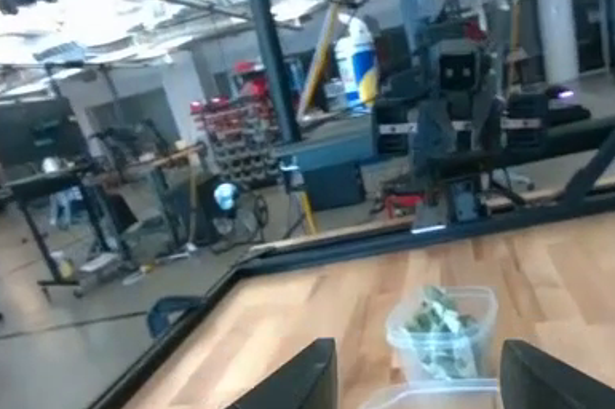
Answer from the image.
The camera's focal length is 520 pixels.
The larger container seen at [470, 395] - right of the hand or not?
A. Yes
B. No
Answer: A
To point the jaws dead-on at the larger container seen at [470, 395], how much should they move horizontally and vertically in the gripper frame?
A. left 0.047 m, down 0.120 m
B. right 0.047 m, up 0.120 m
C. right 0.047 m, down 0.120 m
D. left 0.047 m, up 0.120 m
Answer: C
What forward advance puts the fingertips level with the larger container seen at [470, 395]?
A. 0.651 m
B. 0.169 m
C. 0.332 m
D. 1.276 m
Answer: B
